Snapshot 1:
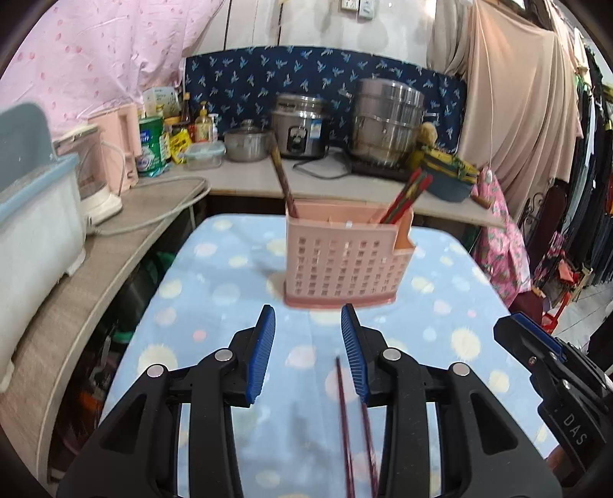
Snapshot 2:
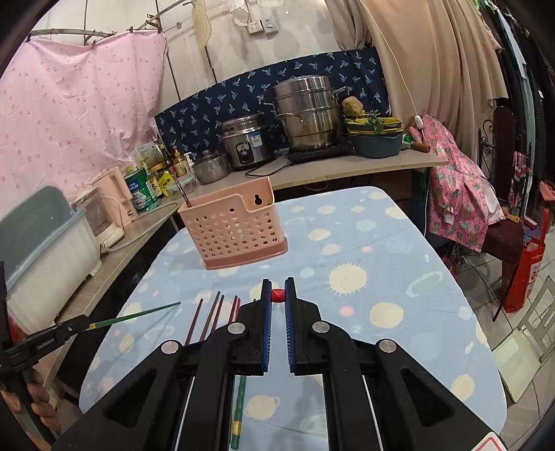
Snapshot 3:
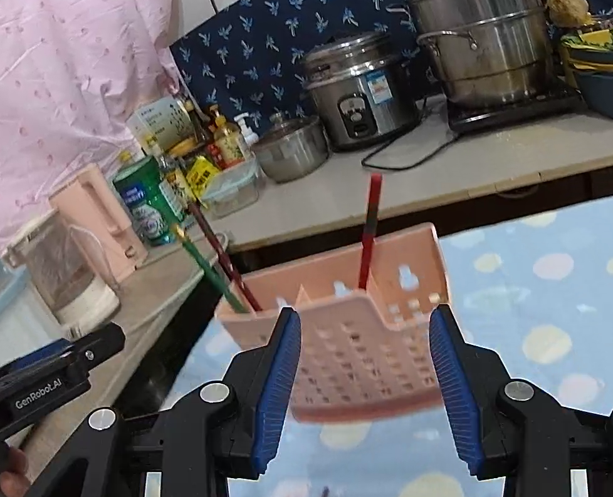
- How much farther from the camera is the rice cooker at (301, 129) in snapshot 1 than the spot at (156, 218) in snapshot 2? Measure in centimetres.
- 11.2 cm
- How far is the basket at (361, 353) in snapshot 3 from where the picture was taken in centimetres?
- around 29.2 cm
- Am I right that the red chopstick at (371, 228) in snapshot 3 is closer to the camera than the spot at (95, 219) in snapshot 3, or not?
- yes
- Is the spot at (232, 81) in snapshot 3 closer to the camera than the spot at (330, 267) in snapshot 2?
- no
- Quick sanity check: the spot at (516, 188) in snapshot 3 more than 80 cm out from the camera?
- no
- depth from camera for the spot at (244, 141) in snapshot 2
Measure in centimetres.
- around 92.4 cm
